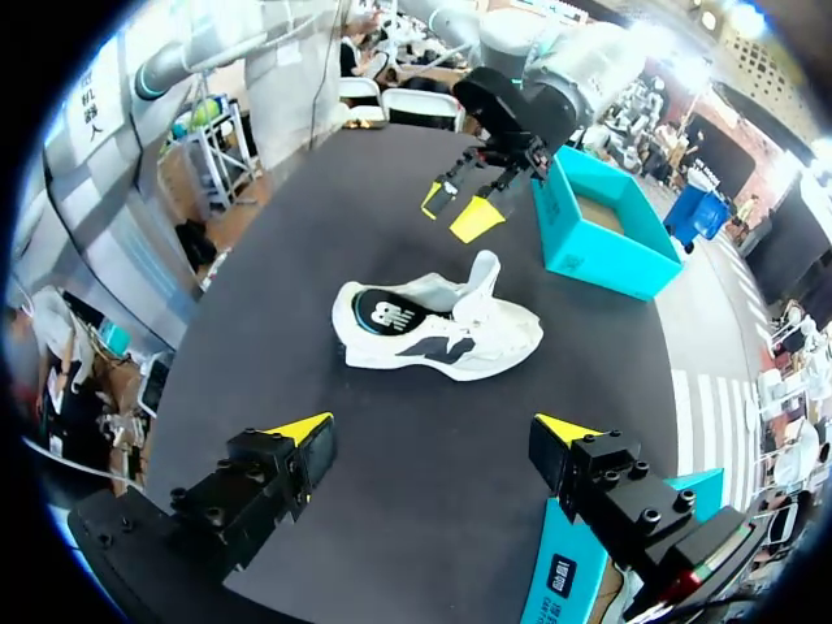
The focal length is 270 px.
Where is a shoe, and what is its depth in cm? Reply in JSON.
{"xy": [442, 326], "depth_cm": 30.3}
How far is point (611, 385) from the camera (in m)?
0.400
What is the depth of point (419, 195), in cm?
57.2
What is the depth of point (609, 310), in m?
0.480
